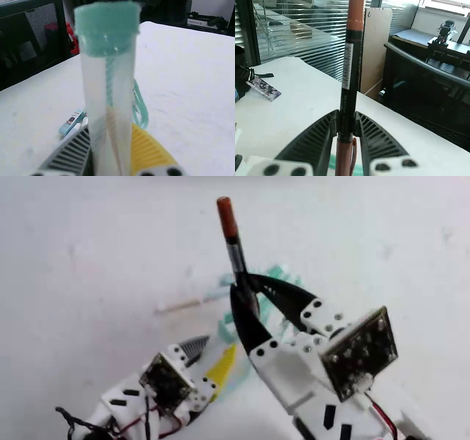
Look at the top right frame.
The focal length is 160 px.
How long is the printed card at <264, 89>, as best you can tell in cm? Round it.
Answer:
10 cm
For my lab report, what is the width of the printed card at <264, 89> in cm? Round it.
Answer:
4 cm
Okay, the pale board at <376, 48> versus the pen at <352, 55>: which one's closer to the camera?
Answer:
the pen
